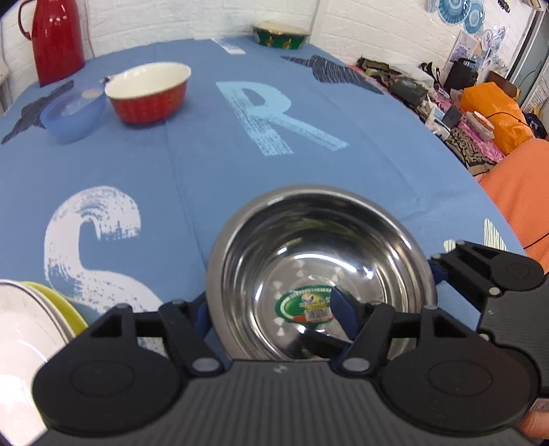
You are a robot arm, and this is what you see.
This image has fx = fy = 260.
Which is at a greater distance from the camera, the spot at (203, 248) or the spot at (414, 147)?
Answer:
The spot at (414, 147)
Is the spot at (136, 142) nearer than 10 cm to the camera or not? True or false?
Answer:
False
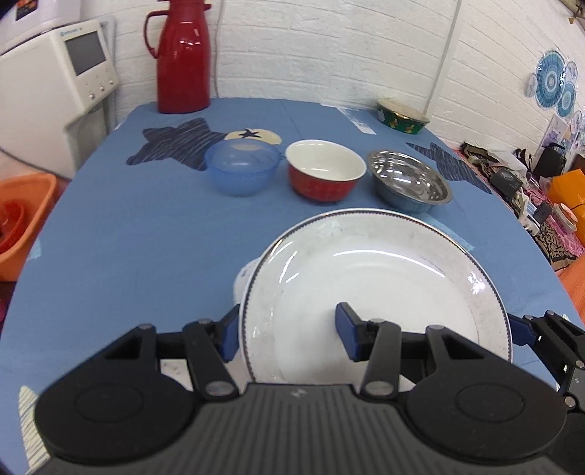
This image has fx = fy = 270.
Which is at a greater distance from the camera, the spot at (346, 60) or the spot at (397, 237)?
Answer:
The spot at (346, 60)
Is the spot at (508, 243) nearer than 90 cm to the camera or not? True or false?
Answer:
True
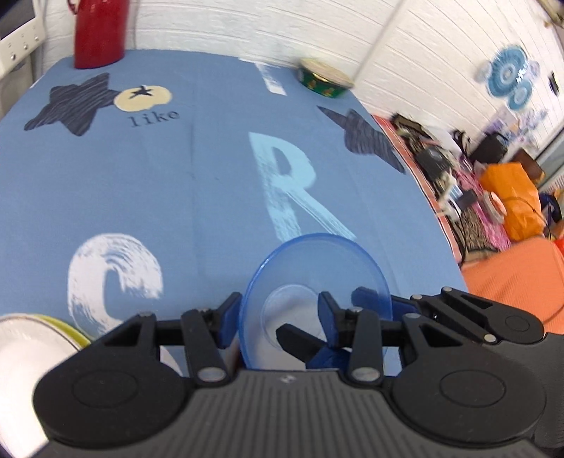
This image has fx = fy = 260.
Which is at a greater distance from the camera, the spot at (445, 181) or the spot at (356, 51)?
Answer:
The spot at (445, 181)
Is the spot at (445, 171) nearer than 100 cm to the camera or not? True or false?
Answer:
True
